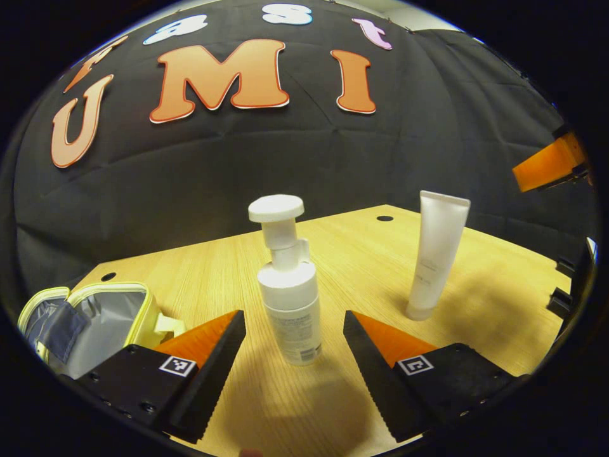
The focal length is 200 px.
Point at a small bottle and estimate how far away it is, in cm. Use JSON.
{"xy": [286, 277], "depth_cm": 12.8}
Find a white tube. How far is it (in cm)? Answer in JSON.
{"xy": [444, 210], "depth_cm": 15.5}
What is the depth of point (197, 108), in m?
0.399
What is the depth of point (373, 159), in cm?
66.1
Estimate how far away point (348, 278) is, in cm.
33.2
